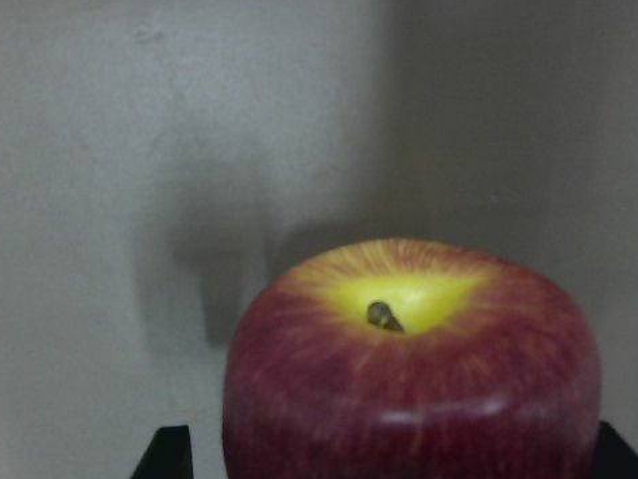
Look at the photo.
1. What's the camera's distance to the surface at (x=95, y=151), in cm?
15.1 cm.
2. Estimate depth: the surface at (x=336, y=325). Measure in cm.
11.7 cm.
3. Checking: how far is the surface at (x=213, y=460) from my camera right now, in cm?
18.4 cm.
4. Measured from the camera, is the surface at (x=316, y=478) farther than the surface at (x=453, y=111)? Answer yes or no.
No.
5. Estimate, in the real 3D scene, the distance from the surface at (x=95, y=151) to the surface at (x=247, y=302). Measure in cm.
5.4 cm.
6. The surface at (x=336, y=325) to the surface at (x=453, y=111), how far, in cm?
6.3 cm.
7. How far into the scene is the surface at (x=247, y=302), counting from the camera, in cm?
16.6 cm.
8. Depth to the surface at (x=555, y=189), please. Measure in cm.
15.5 cm.
